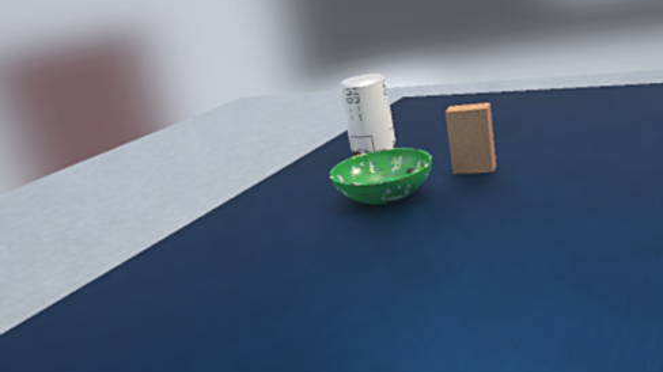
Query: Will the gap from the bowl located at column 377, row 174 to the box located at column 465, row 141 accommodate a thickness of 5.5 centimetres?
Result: no
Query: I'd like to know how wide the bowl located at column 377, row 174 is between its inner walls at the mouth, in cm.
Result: 12.3 centimetres
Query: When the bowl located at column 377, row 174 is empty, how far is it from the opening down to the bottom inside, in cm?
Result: 3.3 centimetres
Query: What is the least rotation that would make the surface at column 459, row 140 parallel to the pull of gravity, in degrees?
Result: 0 deg
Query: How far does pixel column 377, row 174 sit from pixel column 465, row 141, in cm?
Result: 12.6 centimetres
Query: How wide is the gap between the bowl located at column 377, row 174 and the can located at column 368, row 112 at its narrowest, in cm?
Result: 4.8 centimetres
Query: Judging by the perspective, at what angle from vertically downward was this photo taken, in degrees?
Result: 71 deg
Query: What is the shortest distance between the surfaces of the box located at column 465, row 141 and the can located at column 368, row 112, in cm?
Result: 11.4 centimetres
